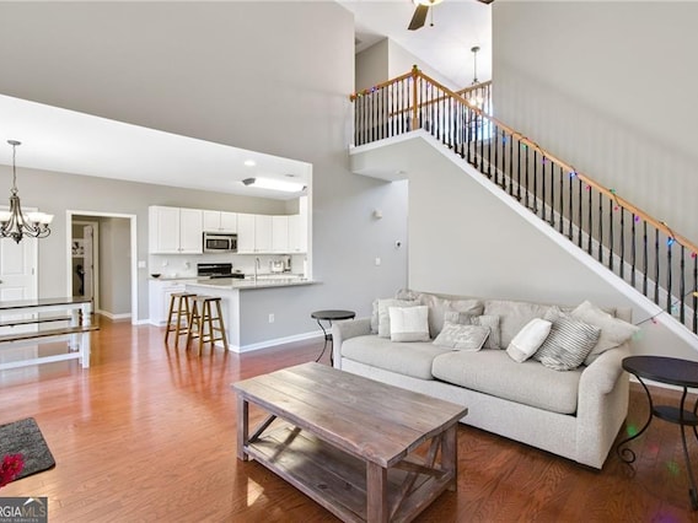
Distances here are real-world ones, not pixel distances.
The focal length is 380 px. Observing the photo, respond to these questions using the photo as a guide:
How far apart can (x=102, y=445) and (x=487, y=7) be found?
7561 mm

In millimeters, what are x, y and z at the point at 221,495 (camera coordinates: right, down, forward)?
(-677, 1252, 2040)

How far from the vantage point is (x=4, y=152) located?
509 centimetres

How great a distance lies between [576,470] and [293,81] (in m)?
5.40

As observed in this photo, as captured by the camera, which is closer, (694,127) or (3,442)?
(3,442)

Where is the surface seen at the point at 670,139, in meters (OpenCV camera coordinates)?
(3.79, -1.44, 4.30)

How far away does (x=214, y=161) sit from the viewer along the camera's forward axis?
17.9ft

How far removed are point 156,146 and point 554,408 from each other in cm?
496

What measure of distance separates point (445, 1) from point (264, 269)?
6.33 meters

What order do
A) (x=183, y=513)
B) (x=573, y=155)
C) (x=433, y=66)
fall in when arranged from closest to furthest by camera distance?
(x=183, y=513) → (x=573, y=155) → (x=433, y=66)

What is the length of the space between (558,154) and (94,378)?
20.8 ft

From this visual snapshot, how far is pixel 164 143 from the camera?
4577mm

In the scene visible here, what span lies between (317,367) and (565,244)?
2.94m

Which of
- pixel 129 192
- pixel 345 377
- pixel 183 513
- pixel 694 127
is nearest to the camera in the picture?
pixel 183 513

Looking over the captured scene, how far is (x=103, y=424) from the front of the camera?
9.56ft

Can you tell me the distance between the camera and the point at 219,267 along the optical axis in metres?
8.02

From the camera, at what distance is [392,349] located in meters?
3.25

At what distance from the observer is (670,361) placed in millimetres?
2267

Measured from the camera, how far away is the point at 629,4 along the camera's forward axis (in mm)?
4507

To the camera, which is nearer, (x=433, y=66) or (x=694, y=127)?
(x=694, y=127)

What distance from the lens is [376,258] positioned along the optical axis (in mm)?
6709

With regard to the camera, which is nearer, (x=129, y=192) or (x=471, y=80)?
(x=129, y=192)

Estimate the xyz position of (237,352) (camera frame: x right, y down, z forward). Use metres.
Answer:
(-1.43, 1.18, 4.93)
